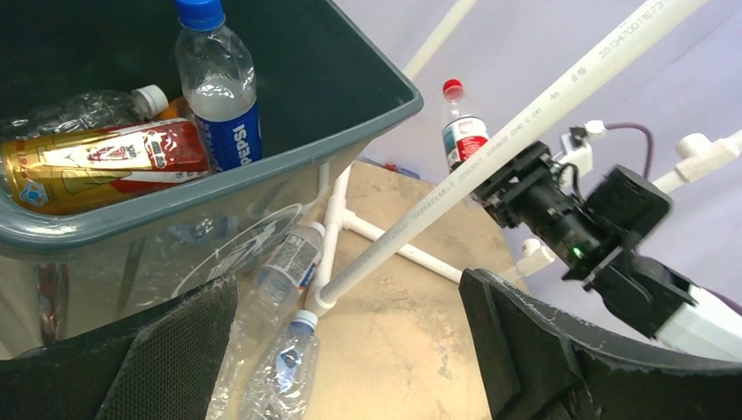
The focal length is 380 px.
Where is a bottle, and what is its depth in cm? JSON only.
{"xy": [212, 54], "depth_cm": 28.4}
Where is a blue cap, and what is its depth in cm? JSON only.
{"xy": [205, 19], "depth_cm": 26.5}
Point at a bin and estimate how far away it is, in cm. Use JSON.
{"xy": [328, 63], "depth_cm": 37.3}
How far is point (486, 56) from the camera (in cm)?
72.3
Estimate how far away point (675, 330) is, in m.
0.365
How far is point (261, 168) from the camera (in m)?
0.182
